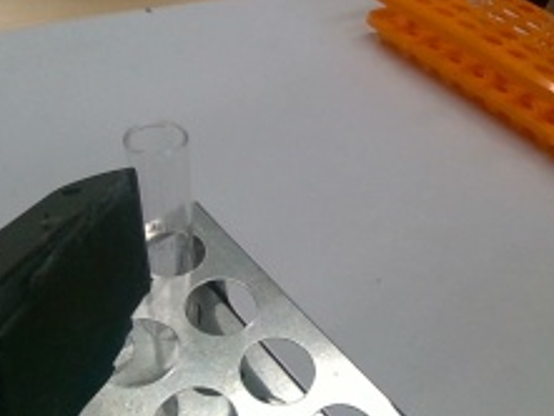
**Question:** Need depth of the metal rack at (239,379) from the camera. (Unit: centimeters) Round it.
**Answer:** About 13 cm.

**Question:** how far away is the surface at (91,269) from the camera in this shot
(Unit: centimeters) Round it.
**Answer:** About 8 cm.

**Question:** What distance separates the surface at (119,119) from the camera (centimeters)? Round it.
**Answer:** About 32 cm.

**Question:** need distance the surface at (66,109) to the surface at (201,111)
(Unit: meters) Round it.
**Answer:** About 0.07 m.

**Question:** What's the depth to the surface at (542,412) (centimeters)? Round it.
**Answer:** About 22 cm.

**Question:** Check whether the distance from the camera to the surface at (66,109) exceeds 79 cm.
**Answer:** No.

